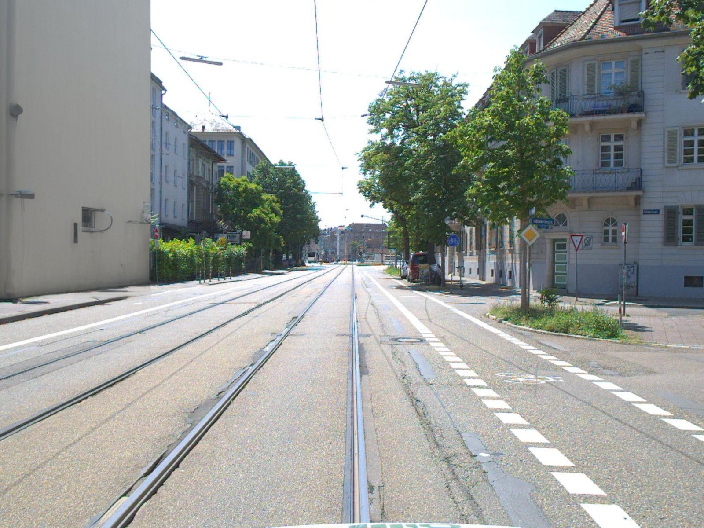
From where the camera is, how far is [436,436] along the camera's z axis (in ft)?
20.8

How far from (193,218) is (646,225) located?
5384 cm

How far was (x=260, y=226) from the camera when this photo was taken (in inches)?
3026

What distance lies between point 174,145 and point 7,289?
155 feet

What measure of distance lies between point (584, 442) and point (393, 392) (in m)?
2.72

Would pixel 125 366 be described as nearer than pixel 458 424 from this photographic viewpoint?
No

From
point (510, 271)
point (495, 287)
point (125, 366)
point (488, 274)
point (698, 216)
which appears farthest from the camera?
point (488, 274)

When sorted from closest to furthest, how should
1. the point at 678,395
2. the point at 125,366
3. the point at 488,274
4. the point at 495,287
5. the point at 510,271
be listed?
the point at 678,395 → the point at 125,366 → the point at 495,287 → the point at 510,271 → the point at 488,274

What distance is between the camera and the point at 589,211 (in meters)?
33.0

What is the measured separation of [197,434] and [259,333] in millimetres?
8484

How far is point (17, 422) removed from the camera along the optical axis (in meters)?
6.87

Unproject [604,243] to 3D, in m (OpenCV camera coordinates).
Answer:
(11.72, -0.90, 32.67)

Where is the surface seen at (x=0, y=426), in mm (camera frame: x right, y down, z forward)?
(-3226, 1420, 6597)

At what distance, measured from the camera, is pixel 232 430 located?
21.6 ft

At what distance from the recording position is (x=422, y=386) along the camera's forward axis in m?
8.93

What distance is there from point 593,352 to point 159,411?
829cm

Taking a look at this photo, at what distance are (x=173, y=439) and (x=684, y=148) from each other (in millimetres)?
35084

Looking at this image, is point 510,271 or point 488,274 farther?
point 488,274

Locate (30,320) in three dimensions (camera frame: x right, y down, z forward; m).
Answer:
(-8.26, 1.38, 18.43)

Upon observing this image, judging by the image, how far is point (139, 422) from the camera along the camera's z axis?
683 cm

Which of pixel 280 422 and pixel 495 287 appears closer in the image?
pixel 280 422

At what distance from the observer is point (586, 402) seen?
26.4ft

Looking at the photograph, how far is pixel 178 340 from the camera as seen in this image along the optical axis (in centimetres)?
1360
